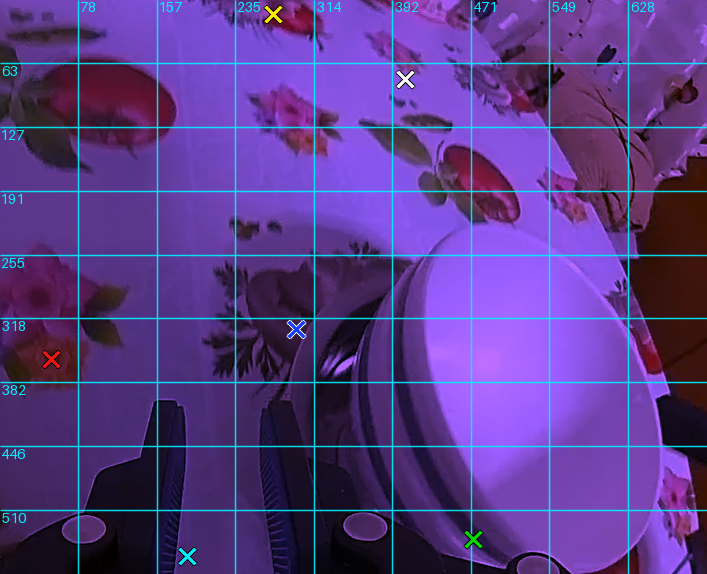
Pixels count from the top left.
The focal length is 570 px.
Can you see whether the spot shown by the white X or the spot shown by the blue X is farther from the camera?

the spot shown by the white X

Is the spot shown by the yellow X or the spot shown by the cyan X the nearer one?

the spot shown by the cyan X

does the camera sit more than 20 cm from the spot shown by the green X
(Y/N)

N

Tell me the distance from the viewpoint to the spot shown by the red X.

~16.6 cm

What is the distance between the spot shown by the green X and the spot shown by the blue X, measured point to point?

~12.3 cm

